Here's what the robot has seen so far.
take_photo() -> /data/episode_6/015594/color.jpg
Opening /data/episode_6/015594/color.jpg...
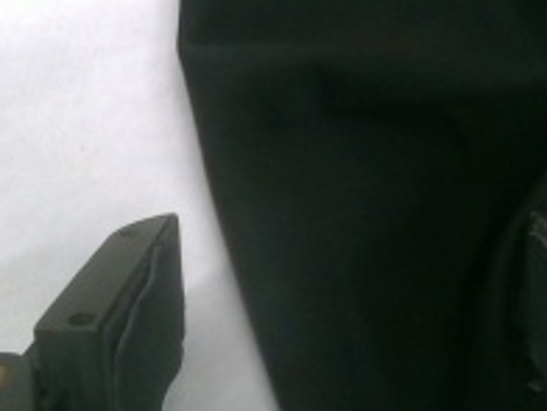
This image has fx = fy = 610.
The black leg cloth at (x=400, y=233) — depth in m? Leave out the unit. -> 0.116
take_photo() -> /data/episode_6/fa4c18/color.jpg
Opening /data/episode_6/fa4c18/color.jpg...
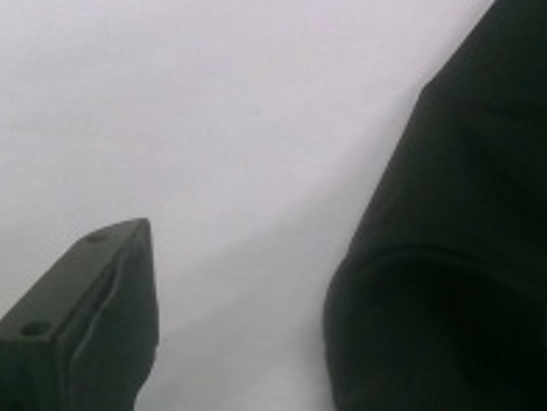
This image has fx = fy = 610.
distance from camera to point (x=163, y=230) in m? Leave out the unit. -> 0.144
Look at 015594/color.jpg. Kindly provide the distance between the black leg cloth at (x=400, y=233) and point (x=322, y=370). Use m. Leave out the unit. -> 0.032
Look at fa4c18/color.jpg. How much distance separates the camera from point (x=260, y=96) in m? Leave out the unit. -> 0.169
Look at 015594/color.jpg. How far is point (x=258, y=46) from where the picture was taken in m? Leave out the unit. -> 0.136
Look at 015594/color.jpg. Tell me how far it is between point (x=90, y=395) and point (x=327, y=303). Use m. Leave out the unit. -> 0.047
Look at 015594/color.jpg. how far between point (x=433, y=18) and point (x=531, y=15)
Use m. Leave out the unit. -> 0.031
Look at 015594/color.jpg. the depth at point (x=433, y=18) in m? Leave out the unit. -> 0.154
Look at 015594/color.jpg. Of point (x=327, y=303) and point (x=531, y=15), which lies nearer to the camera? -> point (x=327, y=303)
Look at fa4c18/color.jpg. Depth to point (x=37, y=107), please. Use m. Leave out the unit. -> 0.154
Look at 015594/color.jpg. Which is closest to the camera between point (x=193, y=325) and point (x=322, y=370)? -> point (x=322, y=370)
